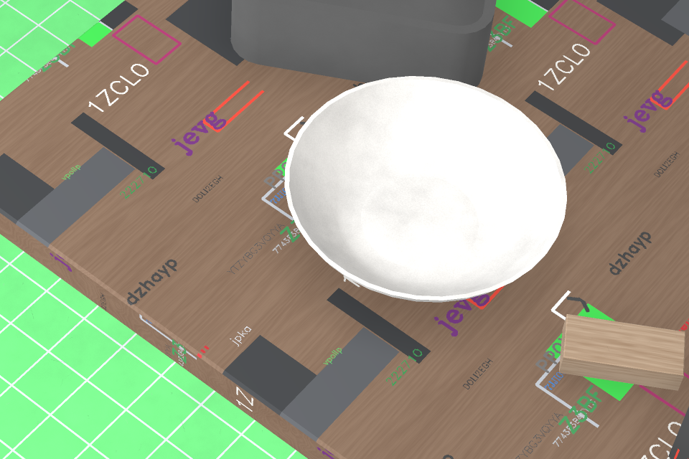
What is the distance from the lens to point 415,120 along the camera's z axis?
50.05 inches

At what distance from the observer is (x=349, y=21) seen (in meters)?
1.269

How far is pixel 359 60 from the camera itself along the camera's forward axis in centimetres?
129.9

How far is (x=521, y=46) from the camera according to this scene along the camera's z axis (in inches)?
53.03

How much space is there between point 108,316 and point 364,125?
3.059ft

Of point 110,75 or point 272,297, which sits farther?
point 110,75

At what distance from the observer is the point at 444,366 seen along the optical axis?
1.181 metres

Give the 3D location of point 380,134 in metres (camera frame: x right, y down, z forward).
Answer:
(0.024, -0.064, 1.268)

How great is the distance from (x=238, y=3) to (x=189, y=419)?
2.835ft

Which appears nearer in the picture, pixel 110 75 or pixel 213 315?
pixel 213 315

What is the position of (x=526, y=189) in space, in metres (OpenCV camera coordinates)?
(0.120, -0.026, 1.243)

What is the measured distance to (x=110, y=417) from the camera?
2.057 metres

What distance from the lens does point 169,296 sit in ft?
3.932

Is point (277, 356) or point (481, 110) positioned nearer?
point (277, 356)

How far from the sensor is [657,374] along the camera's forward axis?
1.169 m

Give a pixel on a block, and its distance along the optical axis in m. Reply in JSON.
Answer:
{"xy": [622, 352], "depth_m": 1.173}

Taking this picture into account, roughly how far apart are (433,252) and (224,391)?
16.6 cm

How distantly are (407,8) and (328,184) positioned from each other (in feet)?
0.600
